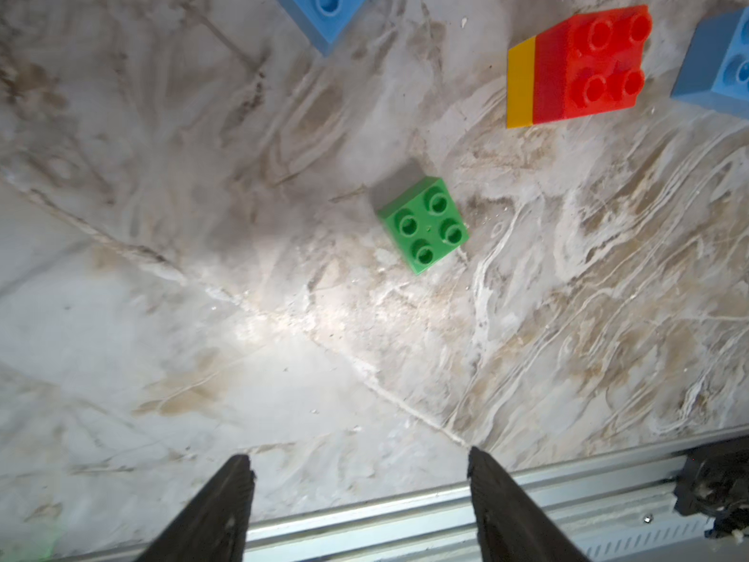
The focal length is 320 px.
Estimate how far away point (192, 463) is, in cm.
19.4
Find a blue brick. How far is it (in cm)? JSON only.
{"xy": [323, 10], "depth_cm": 11.3}
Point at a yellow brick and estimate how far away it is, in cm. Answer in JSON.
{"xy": [520, 74], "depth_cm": 14.5}
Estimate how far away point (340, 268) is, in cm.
17.0
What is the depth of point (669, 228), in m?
0.197
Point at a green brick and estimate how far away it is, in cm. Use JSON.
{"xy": [421, 217], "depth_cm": 14.8}
